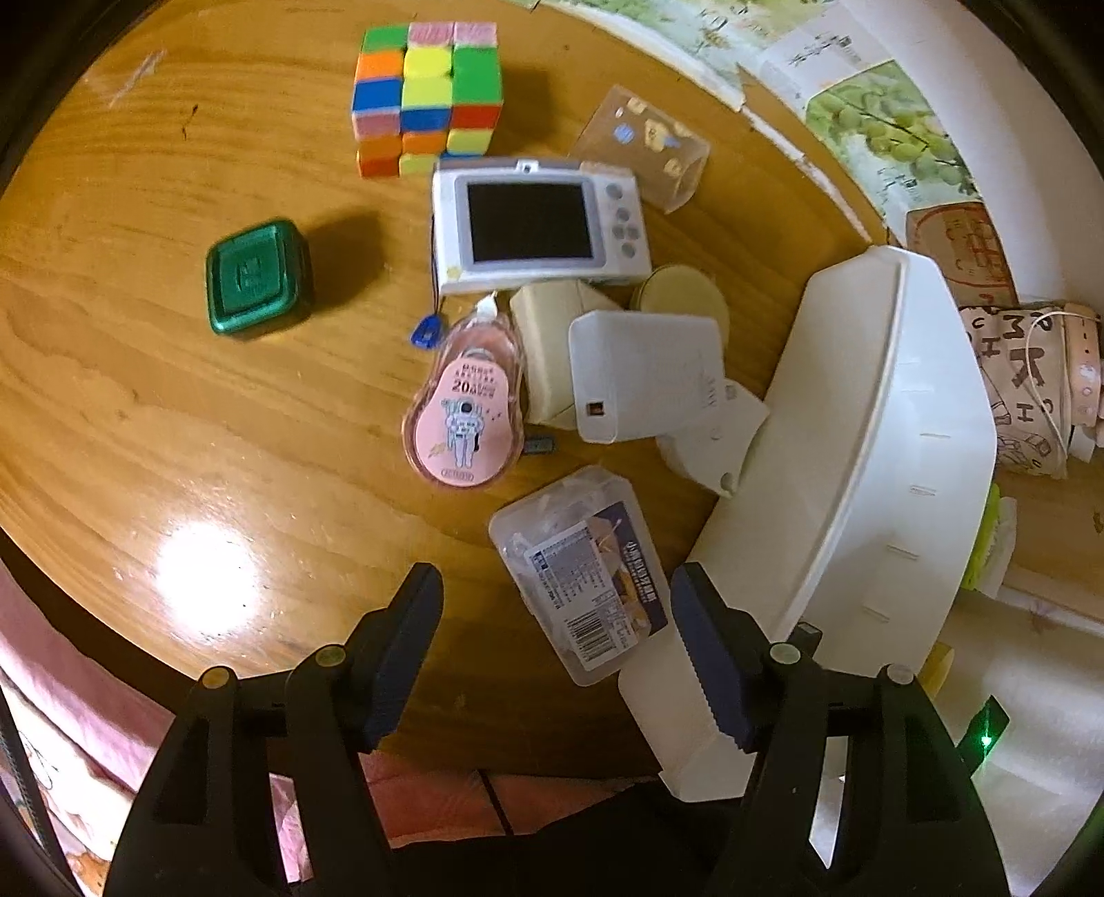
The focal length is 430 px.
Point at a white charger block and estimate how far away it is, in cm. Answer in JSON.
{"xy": [646, 375], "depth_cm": 14.0}
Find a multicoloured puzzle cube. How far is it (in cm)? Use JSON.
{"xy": [442, 119], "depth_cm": 11.2}
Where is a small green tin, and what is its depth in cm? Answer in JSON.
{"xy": [259, 272], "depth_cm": 10.6}
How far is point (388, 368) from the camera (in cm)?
16.2
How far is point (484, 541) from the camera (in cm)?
18.4
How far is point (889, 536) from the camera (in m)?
0.283
